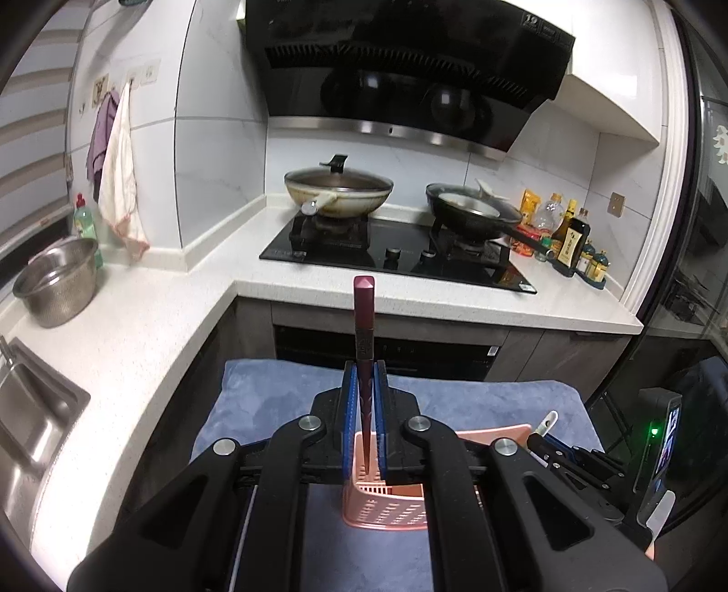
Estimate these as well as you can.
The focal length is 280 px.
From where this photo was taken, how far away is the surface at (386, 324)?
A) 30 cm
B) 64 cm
B
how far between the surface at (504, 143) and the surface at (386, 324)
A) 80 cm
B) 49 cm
A
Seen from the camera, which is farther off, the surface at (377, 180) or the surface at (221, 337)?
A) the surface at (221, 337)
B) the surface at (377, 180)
B
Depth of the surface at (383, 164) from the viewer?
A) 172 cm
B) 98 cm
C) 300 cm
B
